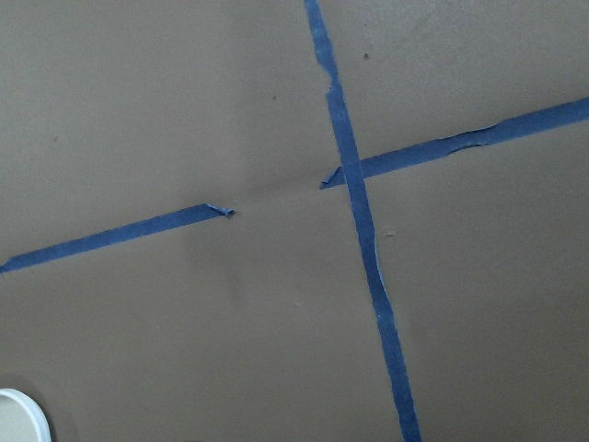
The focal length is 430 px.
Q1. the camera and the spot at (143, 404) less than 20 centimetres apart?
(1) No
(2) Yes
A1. 1

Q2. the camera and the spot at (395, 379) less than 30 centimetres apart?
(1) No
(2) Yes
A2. 2

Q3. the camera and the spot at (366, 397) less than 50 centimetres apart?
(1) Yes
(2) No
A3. 1

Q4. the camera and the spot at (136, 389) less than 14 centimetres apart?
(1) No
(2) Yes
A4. 1

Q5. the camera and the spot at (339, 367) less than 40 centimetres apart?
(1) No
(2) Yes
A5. 2

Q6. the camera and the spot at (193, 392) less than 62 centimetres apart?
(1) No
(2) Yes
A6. 2

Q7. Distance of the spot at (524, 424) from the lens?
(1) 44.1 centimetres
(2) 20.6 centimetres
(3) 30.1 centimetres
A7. 2

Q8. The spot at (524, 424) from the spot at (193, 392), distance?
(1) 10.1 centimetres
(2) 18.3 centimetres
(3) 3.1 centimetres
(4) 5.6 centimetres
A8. 2

